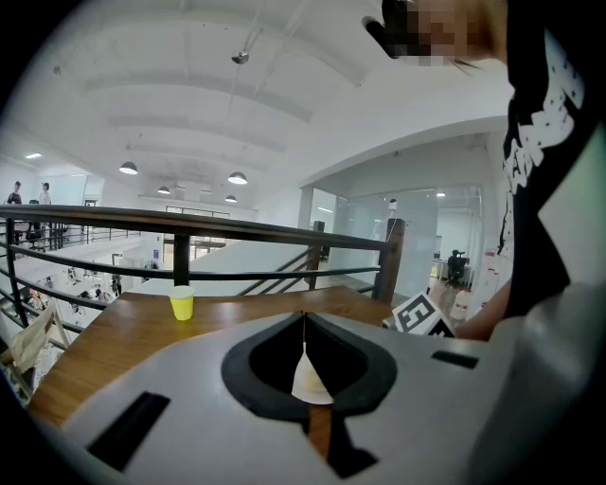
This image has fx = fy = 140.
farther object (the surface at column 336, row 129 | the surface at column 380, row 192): surface at column 380, row 192
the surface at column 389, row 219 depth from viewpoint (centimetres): 135
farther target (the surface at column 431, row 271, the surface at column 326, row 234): surface at column 431, row 271
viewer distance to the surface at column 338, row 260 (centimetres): 416
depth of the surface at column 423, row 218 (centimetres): 246
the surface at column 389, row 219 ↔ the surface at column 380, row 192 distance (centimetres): 240
